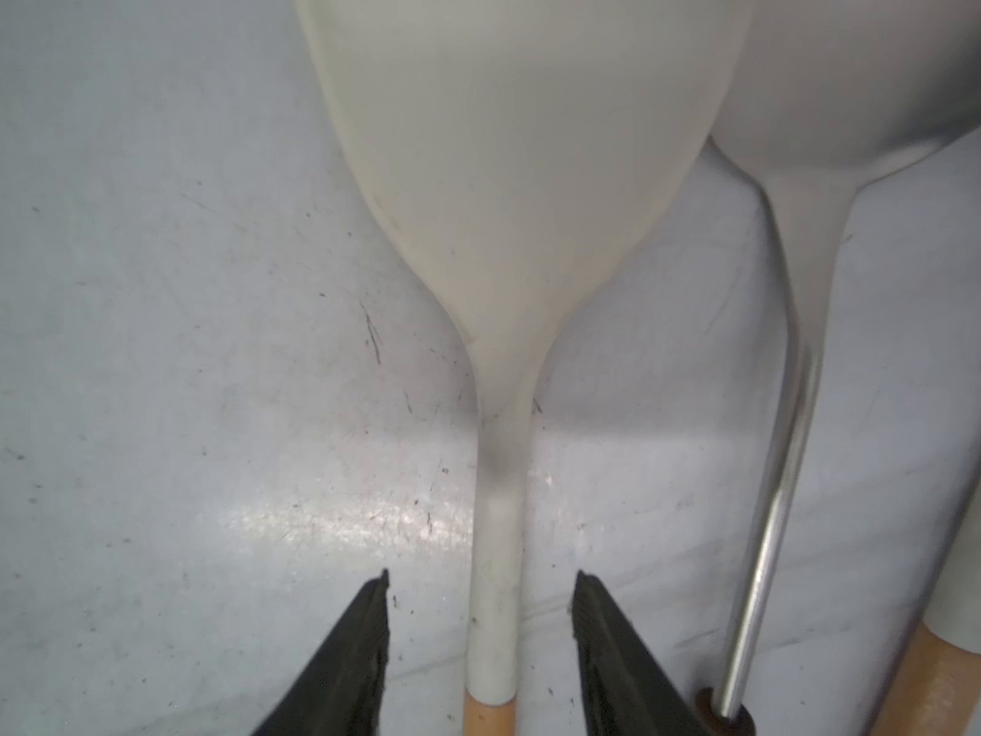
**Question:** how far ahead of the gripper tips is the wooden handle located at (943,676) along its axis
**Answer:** 0.016 metres

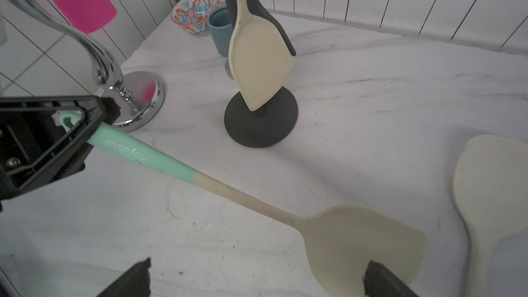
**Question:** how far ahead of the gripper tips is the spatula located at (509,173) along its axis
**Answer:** 0.163 metres

